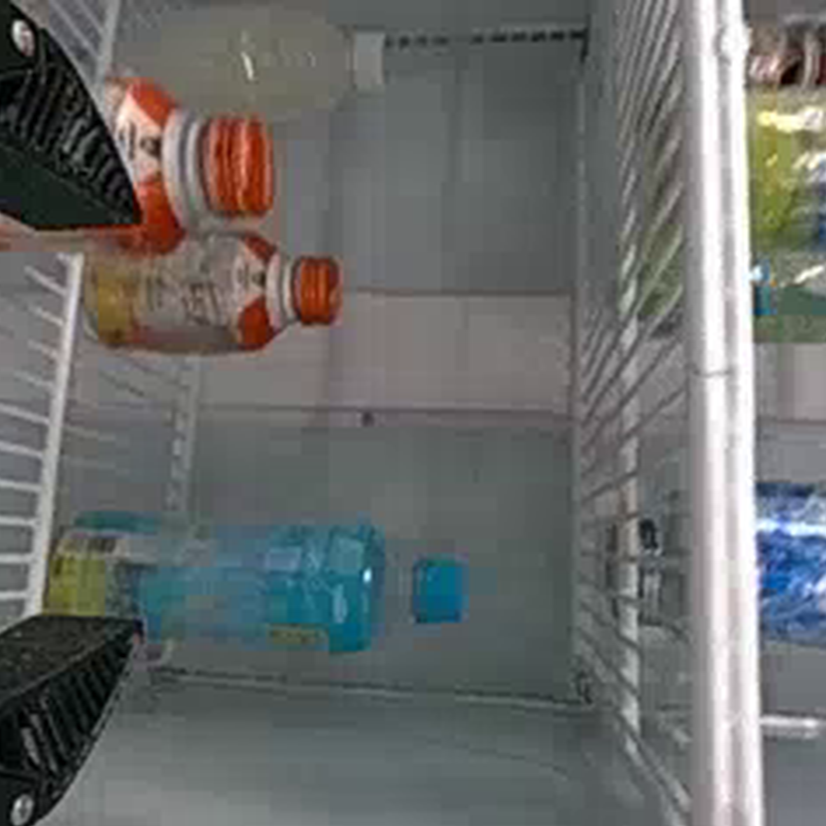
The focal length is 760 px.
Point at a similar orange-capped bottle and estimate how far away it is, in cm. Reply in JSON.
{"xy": [211, 299], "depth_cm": 38.7}
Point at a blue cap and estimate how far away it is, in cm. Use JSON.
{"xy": [439, 607], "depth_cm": 36.4}
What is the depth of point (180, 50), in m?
0.423
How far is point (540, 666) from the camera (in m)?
0.499
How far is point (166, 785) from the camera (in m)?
0.294
